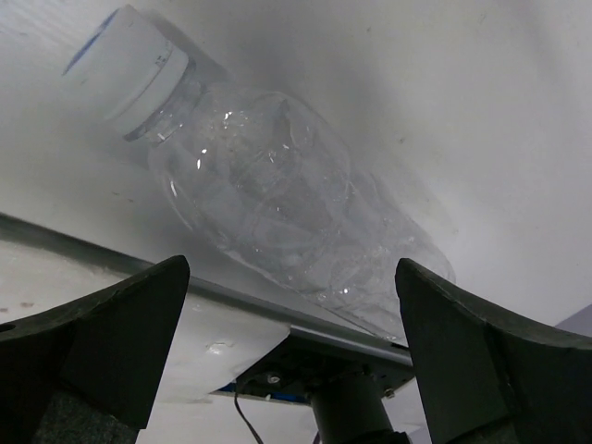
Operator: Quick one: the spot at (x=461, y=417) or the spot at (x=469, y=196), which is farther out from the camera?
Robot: spot at (x=469, y=196)
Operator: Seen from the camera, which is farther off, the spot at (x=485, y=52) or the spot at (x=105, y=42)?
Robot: spot at (x=485, y=52)
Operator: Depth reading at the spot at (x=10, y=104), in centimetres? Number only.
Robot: 13.0
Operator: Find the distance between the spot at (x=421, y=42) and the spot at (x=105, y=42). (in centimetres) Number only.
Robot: 12.4
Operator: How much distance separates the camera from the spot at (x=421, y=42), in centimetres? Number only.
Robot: 15.5
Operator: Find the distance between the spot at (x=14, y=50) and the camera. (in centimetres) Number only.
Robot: 12.0
